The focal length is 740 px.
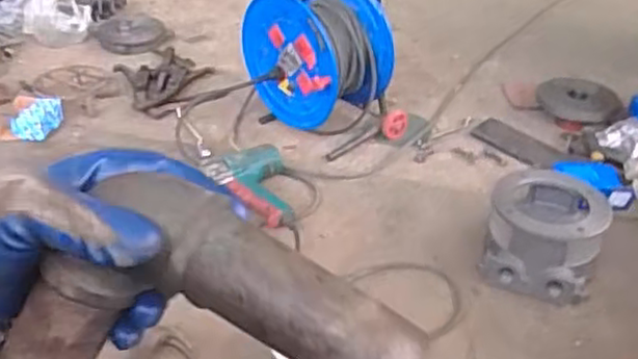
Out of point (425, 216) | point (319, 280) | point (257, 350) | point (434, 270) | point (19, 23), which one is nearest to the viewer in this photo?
point (319, 280)

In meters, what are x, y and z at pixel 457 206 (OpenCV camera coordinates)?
(0.271, 0.052, 1.448)

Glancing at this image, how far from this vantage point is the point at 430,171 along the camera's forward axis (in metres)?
1.572

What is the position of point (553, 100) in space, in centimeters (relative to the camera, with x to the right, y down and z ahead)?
(57.2, -19.4, 179.5)

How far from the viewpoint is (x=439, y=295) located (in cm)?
121.6

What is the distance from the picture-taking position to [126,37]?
1980mm

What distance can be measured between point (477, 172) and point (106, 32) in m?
1.088

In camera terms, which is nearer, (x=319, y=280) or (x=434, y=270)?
(x=319, y=280)

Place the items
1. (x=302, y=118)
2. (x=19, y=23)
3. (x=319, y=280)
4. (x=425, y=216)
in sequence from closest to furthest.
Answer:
(x=319, y=280)
(x=425, y=216)
(x=302, y=118)
(x=19, y=23)

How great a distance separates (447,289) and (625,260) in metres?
0.338

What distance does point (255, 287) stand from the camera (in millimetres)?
350

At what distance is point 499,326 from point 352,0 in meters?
0.769

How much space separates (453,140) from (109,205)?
1386mm

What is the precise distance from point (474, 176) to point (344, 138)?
0.975ft

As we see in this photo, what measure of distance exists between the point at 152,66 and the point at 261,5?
508 millimetres

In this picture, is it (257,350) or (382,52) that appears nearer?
(257,350)

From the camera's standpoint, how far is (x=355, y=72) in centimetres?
152.4

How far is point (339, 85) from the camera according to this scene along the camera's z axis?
1.545 m

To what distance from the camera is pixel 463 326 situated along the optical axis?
1177mm

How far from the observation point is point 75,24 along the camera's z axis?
202.3 centimetres

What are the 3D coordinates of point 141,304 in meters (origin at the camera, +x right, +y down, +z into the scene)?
(-0.090, 0.063, 0.376)

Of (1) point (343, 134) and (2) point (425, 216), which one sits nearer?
(2) point (425, 216)

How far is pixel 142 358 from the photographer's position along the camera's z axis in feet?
3.657
